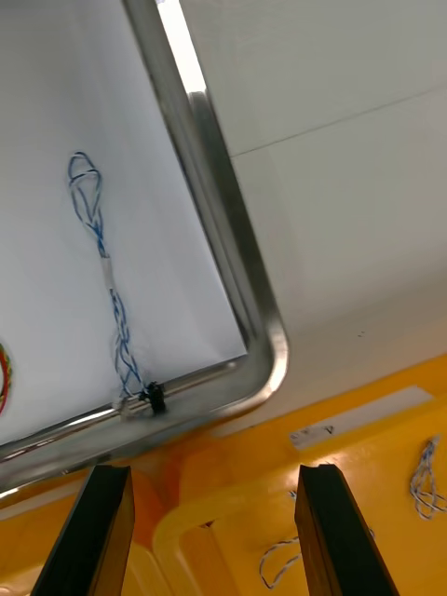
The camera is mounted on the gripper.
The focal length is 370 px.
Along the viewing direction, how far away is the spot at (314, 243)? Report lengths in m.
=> 0.235 meters, roughly.
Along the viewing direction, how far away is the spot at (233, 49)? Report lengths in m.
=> 0.201 meters, roughly.
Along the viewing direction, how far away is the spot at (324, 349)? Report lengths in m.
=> 0.257 meters, roughly.
